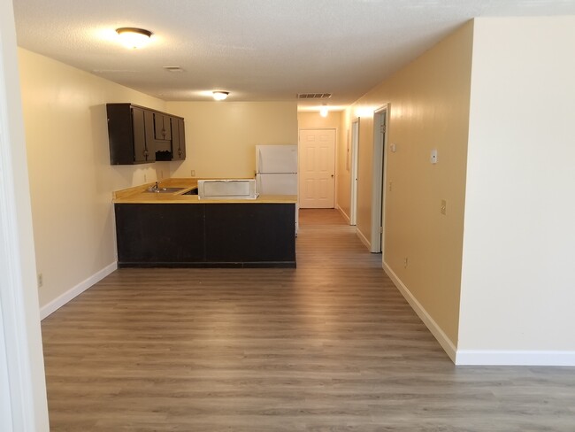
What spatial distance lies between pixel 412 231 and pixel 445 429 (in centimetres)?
208

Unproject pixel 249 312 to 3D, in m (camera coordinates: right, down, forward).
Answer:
(-0.35, 0.89, 3.97)

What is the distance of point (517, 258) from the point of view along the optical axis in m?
2.88

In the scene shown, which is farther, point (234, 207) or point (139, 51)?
point (234, 207)

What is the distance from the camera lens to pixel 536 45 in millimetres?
2688

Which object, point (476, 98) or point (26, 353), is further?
point (476, 98)

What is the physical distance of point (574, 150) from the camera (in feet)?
9.07

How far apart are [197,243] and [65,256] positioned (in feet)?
5.29

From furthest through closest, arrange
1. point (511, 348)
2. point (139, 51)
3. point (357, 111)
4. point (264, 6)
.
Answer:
point (357, 111)
point (139, 51)
point (511, 348)
point (264, 6)

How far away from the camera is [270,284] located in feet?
15.8

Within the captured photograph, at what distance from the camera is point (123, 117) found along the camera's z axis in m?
4.97

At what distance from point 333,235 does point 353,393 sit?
15.9 ft

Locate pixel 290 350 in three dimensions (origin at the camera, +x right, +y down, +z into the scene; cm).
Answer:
(2, 100, 320)

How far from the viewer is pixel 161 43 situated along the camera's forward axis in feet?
10.9

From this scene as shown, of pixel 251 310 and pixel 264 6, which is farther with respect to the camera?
pixel 251 310

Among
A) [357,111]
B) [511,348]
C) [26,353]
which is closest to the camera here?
[26,353]

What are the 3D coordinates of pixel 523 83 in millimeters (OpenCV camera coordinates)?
(1493, -838, 2727)

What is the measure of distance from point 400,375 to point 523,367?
877 mm

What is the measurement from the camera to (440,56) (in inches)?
129

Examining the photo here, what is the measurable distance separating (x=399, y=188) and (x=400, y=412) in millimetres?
2636

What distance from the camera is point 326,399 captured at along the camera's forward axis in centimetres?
256

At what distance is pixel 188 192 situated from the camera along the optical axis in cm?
667

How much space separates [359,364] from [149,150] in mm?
3901
